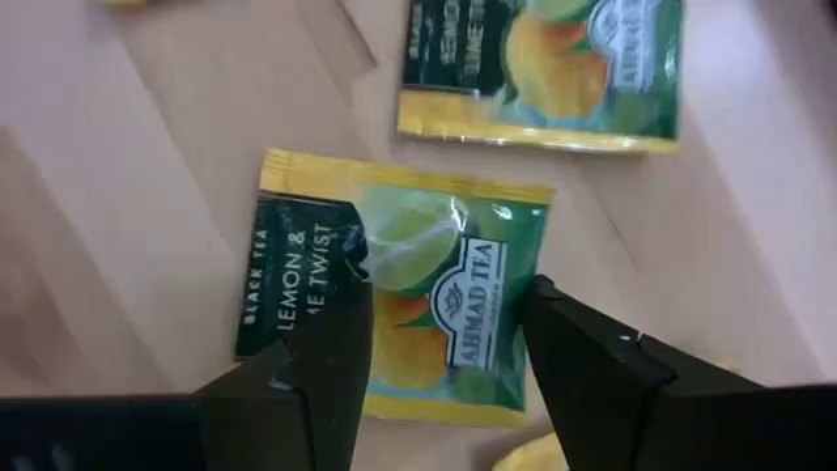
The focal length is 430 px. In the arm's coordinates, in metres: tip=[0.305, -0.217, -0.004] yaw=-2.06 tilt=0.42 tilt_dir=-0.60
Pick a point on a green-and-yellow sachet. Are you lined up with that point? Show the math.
Green-and-yellow sachet: pixel (392, 304)
Going straight down, the gripper lands at: (457, 304)
Error right in the image ~ -0.017 m
Error up in the image ~ 0.000 m
Image right, in the arm's axes = (cos(yaw), sin(yaw)) = (cos(-2.06), sin(-2.06)) = (-0.470, -0.883)
Image up, in the arm's axes = (-sin(yaw), cos(yaw)) = (0.883, -0.470)
Move = error right * image right + error up * image up = -0.017 * (-0.470, -0.883) + 0.000 * (0.883, -0.470) = (0.008, 0.015) m
Target = tip + move = (0.305, -0.217) + (0.008, 0.015) = (0.313, -0.202) m
Length of the move = sqrt(0.008**2 + 0.015**2) = 0.017 m
Lined up (within 0.02 m)? 0.017 < 0.02, so yes
